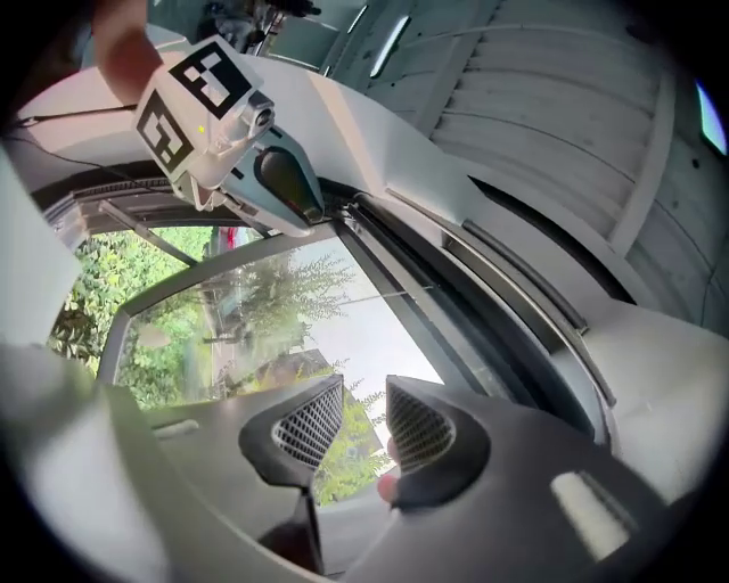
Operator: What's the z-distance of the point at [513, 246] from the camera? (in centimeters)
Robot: About 62.7 cm.
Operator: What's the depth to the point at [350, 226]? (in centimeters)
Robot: 43.3 cm or so.
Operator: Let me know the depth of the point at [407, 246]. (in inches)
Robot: The depth is 12.2 in.
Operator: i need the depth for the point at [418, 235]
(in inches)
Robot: Approximately 12.2 in.
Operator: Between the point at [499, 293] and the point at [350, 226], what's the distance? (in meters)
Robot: Estimated: 0.735 m.
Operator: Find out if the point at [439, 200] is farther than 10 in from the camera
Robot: Yep.
